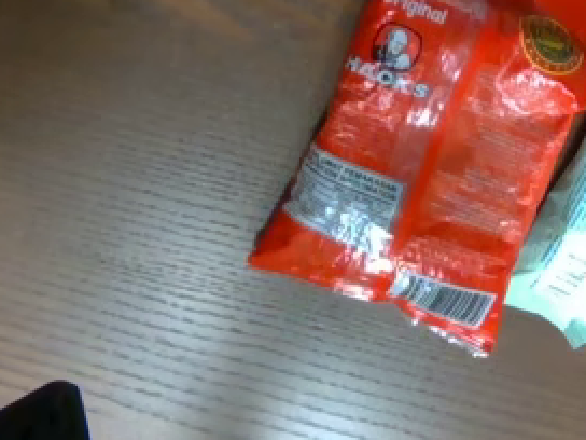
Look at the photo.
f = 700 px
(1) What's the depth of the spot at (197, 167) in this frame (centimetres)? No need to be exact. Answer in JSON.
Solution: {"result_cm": 30}
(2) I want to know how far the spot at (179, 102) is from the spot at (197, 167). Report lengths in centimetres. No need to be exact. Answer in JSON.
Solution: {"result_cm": 3}
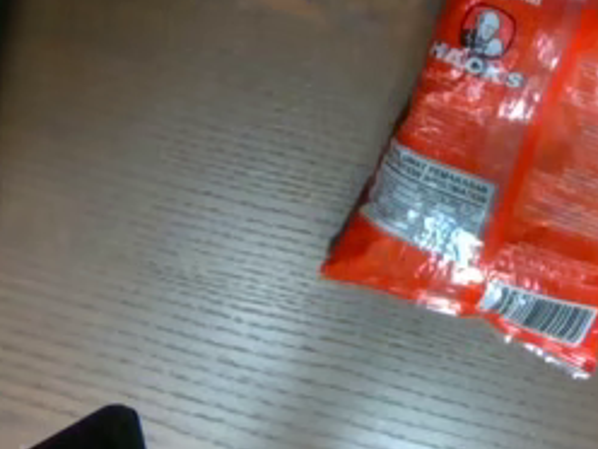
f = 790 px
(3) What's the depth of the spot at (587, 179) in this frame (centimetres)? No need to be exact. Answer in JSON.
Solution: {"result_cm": 26}
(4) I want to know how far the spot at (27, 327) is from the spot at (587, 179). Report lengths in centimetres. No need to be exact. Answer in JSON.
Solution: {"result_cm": 22}
